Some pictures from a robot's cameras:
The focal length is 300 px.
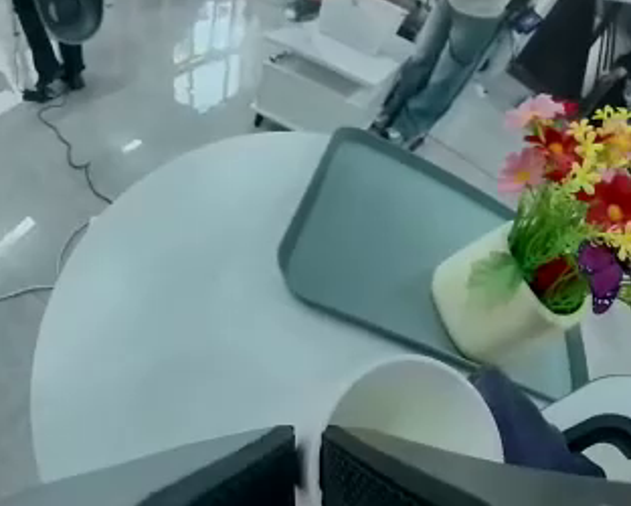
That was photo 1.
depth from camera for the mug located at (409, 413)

4.8 inches

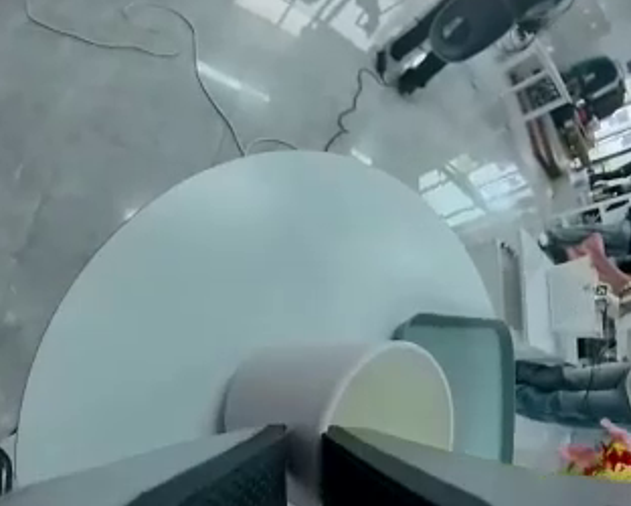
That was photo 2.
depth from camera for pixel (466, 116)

86.4 inches

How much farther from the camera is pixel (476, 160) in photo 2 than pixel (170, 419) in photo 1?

76.6 inches

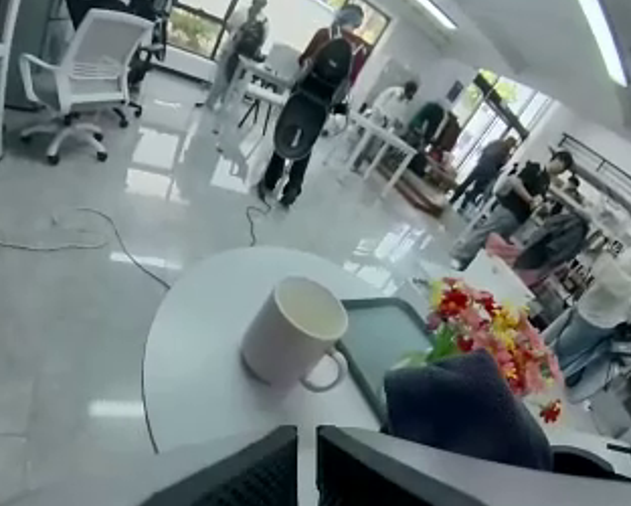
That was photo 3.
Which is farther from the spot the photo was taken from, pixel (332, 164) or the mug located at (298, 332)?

pixel (332, 164)

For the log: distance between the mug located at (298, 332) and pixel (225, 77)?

134.7 inches

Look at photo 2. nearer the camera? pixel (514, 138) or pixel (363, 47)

pixel (363, 47)

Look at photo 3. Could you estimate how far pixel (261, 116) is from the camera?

143.2 inches

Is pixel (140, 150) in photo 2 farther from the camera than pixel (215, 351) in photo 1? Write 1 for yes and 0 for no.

1

